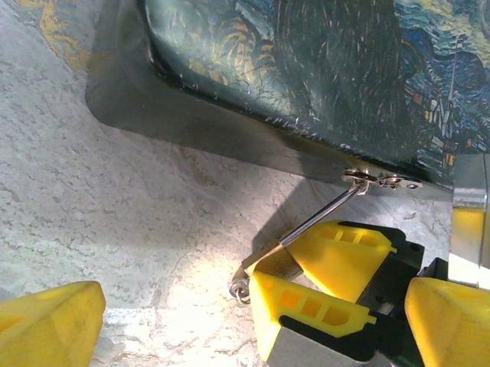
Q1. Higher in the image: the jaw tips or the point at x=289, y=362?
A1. the jaw tips

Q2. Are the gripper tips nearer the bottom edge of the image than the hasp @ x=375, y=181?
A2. yes

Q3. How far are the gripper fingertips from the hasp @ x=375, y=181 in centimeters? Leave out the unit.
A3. 8.1

